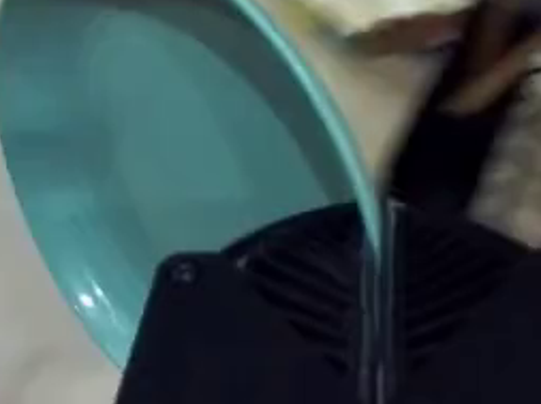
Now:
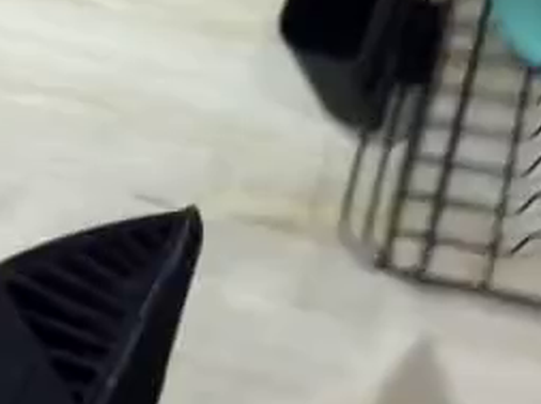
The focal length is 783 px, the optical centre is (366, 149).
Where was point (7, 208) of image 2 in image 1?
out of view
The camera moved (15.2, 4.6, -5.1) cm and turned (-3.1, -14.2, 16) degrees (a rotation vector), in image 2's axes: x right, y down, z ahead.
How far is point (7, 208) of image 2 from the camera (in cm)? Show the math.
Match in image 1: out of view, so can't triangulate
Depth ≈ 54.9 cm
